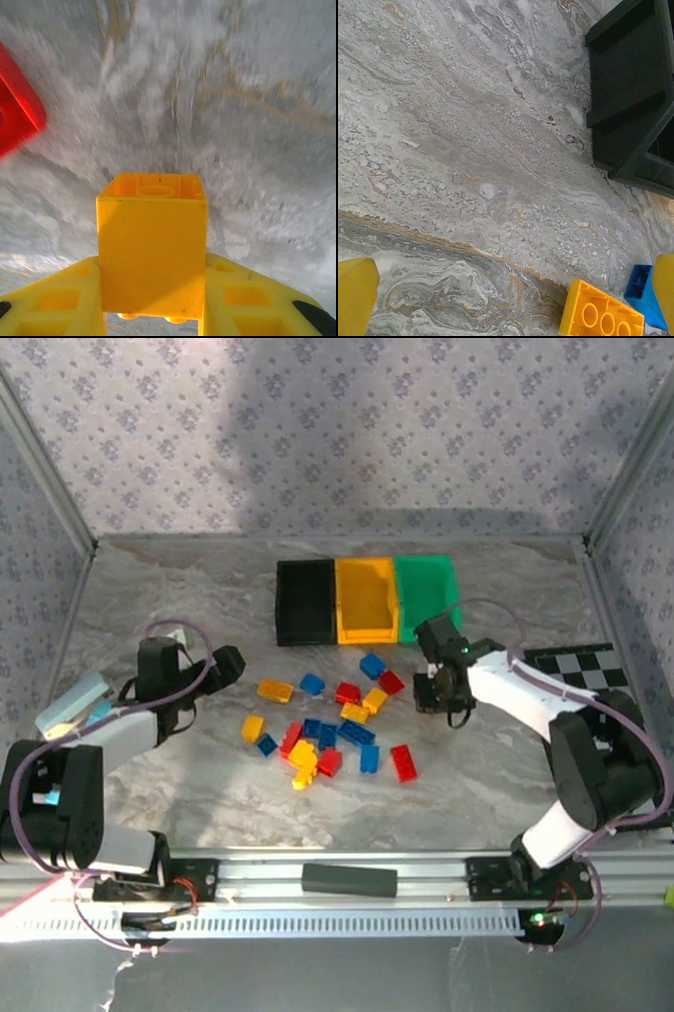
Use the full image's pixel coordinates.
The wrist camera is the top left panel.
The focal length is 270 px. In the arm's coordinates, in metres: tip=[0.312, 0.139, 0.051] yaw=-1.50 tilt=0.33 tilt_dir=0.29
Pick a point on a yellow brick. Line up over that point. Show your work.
Yellow brick: pixel (152, 241)
Going straight down, the gripper lands at: (150, 271)
Gap right in the picture ≈ 0.002 m
Gap up in the picture ≈ 0.017 m
Picture right, in the arm's axes = (cos(yaw), sin(yaw)) = (cos(-1.50), sin(-1.50)) = (0.071, -0.997)
Picture up, in the arm's axes = (-sin(yaw), cos(yaw)) = (0.997, 0.071)
Move = gap right × picture right + gap up × picture up = 0.002 × (0.071, -0.997) + 0.017 × (0.997, 0.071) = (0.017, -0.001) m
Target = tip + move = (0.312, 0.139) + (0.017, -0.001) = (0.329, 0.138) m
Distance to move = √(0.017² + (-0.001)²) = 0.017 m
Already lined up (within 0.02 m)? 0.017 < 0.02, so yes
